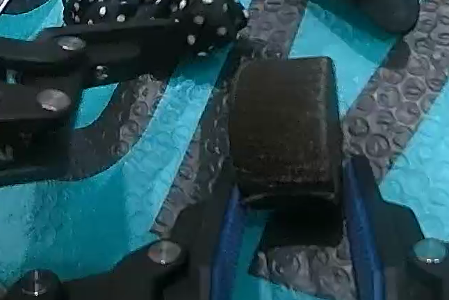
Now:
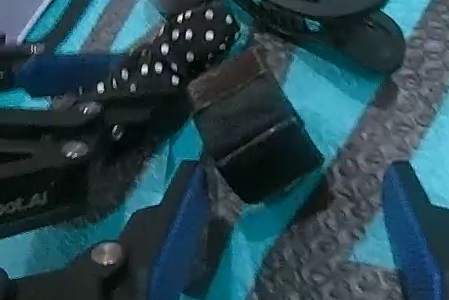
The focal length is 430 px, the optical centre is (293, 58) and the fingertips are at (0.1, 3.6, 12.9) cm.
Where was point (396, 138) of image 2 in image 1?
[406, 101]
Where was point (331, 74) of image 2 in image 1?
[344, 31]
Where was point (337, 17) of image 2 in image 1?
out of view
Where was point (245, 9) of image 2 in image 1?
out of view
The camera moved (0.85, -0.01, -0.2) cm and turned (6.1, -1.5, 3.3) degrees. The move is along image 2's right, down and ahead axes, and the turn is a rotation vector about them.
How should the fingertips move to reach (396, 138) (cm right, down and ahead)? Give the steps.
Match in image 1: (406, 101)
Lens distortion: small
With the camera's turn undone = (406, 101) rotated by (-6.1, 1.5, -3.3) degrees = (424, 141)
Shift in x = 424 - 396 = 28 px
Pixels from centre = 424 - 293 = 131 px
Depth = (focal length * move right - pixels from centre * move ahead) / shift = (430 * 0.85 - 131 * (-0.2)) / 28 = (365.5 - (-26.2)) / 28 = 391.7 / 28 = 14.0 cm
Right of the camera: about 3.5 cm
Down from the camera: about 2.7 cm
Offset = (right, down, depth) - fingertips = (3.5, 2.7, 14.0) - (0.1, 3.6, 12.9) = (3.4, -0.9, 1.1) cm
Between the fingers? maybe
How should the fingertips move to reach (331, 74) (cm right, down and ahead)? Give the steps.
Match in image 1: (344, 31)
Lens distortion: small
With the camera's turn undone = (344, 31) rotated by (-6.1, 1.5, -3.3) degrees = (355, 74)
Shift in x = 355 - 331 = 24 px
Pixels from centre = 355 - 293 = 62 px
Depth = (focal length * move right - pixels from centre * move ahead) / shift = (430 * 0.85 - 62 * (-0.2)) / 24 = (365.5 - (-12.4)) / 24 = 377.9 / 24 = 15.7 cm
Right of the camera = (x - centre x) * depth / focal length = (331 - 293) * 15.7 / 430 = 1.4 cm
Down from the camera = (y - centre y) * depth / focal length = (74 - 58) * 15.7 / 430 = 0.6 cm
Offset = (right, down, depth) - fingertips = (1.4, 0.6, 15.7) - (0.1, 3.6, 12.9) = (1.3, -3.0, 2.8) cm
Between the fingers? no
